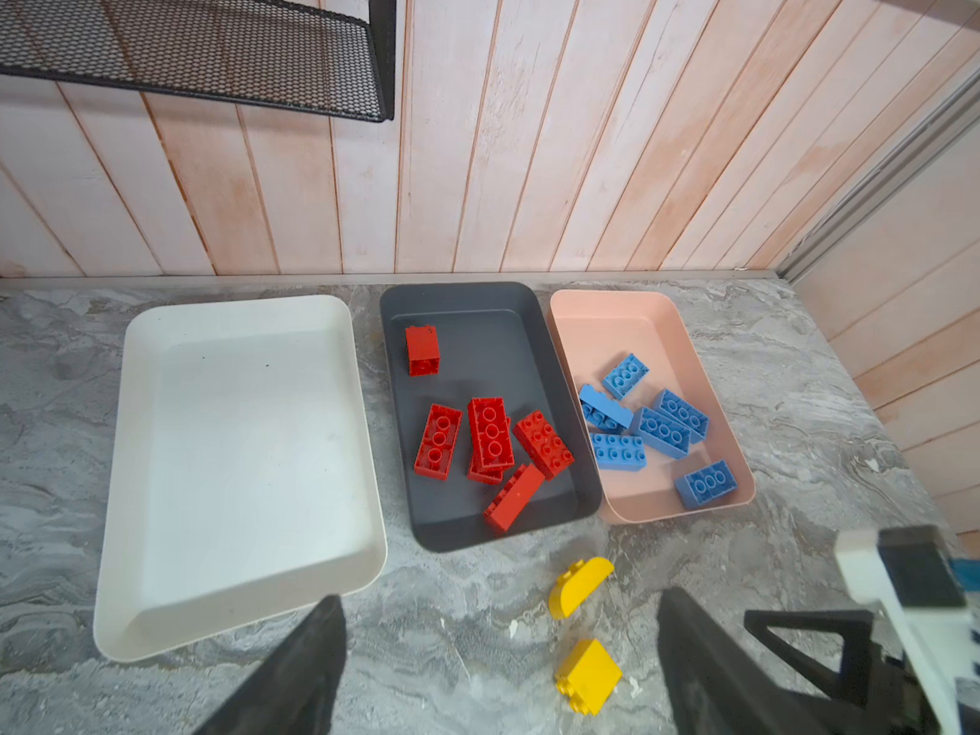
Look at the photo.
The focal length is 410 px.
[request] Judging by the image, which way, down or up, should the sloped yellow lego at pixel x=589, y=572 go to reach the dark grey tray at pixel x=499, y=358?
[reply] Up
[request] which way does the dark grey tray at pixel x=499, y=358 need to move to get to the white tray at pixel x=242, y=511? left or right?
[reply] Left
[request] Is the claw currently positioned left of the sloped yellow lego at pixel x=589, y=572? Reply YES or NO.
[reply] YES
